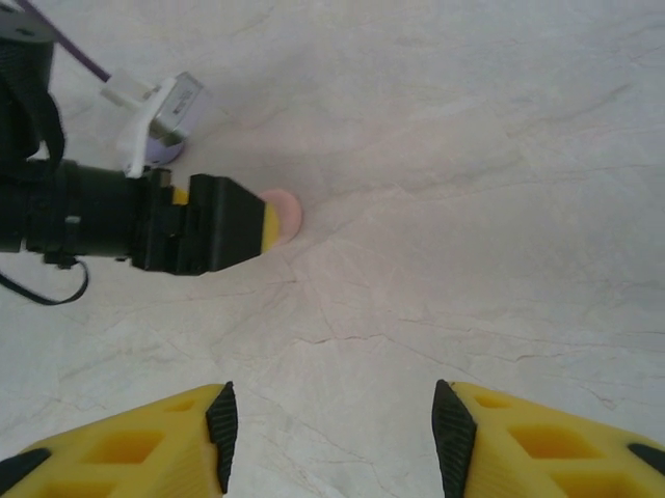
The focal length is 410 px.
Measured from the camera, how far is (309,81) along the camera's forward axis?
39.7cm

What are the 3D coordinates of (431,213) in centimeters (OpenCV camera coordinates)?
(8.1, -2.9, 31.8)

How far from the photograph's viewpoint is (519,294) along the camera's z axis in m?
0.281

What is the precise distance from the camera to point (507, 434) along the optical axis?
67 mm

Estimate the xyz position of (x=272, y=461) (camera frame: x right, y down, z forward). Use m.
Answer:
(-0.039, 0.150, 0.289)

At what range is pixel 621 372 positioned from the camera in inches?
9.83

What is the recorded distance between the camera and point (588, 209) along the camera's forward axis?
28.7cm

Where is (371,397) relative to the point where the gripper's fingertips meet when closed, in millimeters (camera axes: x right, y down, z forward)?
(29, 68, 192)

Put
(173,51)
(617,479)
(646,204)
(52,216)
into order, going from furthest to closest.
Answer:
(173,51), (646,204), (52,216), (617,479)

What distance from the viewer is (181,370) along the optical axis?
13.09 inches

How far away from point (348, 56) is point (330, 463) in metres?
0.354

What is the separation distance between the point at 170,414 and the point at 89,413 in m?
0.338

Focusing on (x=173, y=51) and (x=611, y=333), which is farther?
(x=173, y=51)

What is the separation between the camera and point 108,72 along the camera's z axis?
49.1 centimetres

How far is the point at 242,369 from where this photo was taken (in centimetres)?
31.8

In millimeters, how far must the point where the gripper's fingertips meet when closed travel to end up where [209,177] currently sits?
191

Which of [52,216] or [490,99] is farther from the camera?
[490,99]

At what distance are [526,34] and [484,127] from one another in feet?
0.317

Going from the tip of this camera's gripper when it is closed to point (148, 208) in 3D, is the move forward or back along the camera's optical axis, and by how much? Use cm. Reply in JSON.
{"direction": "forward", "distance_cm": 14.7}

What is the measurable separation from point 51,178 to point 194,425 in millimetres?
207

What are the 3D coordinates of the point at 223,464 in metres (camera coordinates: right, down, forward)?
(-0.022, 0.045, 0.085)

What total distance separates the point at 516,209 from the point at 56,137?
0.966ft

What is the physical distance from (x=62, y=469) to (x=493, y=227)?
295 mm

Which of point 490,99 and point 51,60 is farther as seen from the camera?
point 490,99

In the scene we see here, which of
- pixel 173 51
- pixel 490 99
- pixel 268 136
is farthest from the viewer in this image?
pixel 173 51

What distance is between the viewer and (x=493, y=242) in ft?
0.976

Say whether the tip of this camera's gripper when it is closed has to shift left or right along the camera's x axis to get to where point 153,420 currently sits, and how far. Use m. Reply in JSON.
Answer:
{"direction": "left", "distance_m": 0.032}
